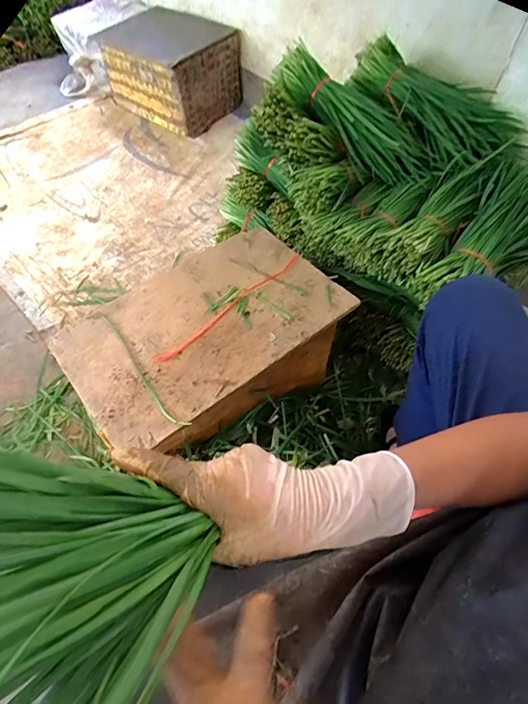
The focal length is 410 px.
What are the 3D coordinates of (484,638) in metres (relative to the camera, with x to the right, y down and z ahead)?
(0.138, 0.179, 0.255)

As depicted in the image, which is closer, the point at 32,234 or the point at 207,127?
the point at 32,234

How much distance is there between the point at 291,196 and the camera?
0.90 meters

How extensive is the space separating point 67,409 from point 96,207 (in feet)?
2.52

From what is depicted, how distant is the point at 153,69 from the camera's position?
147.2 cm

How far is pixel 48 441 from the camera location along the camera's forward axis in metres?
0.95

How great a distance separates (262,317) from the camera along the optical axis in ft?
2.43

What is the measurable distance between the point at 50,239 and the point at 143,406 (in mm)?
966

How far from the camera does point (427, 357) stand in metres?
0.61

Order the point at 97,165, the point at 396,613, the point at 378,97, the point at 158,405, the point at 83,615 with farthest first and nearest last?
the point at 97,165 → the point at 378,97 → the point at 158,405 → the point at 396,613 → the point at 83,615

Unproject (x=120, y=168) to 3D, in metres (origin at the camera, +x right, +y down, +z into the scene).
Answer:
(-0.534, -0.680, 1.512)

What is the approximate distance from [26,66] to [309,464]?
2.31 metres

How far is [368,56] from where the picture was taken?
2.972 feet

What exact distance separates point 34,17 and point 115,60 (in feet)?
2.20

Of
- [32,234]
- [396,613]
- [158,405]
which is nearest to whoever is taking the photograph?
[396,613]

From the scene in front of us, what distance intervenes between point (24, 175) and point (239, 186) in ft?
3.31

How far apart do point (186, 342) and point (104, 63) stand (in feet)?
5.23

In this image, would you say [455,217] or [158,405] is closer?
[158,405]

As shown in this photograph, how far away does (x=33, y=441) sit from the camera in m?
0.95

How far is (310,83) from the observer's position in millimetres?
877

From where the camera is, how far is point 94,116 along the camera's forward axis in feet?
5.58

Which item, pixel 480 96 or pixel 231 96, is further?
pixel 231 96

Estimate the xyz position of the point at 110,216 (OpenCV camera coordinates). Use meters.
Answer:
(-0.522, -0.462, 1.391)
